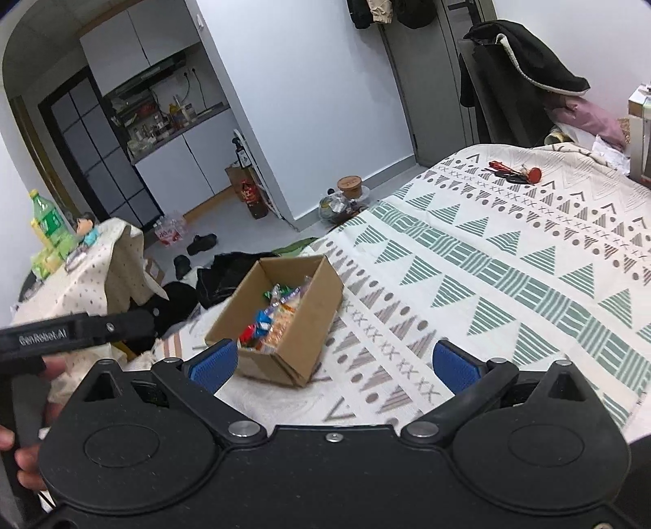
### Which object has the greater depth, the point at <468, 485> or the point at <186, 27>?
the point at <186, 27>

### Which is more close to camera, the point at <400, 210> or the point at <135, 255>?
the point at <400, 210>

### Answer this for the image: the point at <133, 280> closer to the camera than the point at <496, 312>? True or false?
false

